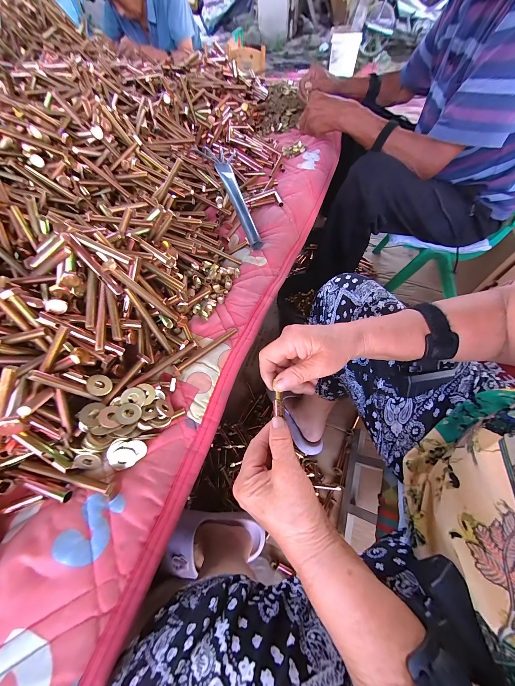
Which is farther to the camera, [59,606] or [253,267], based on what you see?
[253,267]

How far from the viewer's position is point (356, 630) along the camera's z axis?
0.16 m

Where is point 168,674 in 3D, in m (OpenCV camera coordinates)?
(-0.058, 0.217, 0.156)

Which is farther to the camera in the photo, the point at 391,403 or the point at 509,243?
the point at 509,243

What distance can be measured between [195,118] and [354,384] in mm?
767

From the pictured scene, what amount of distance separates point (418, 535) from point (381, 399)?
0.17 meters

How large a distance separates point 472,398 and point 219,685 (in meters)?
0.38

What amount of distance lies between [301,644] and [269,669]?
0.102 feet

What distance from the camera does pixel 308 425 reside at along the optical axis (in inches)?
24.88

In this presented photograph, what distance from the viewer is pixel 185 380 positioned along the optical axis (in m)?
0.31

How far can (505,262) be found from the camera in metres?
0.77

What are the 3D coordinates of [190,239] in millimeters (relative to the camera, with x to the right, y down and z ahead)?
(-113, -175, 404)

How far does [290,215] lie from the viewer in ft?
1.66

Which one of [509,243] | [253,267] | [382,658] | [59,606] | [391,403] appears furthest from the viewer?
[509,243]

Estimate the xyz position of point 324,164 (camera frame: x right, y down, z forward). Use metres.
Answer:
(0.184, -0.491, 0.655)

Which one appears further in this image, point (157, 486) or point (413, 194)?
point (413, 194)

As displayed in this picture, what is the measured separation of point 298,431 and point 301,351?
1.478ft

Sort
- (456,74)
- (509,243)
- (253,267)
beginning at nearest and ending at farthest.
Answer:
(253,267) → (456,74) → (509,243)

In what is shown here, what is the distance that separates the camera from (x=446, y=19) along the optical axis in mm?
580

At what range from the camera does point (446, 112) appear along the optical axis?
0.49 m

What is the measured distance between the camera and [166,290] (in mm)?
342

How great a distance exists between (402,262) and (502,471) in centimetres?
115.2

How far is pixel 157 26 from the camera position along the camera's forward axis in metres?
1.15
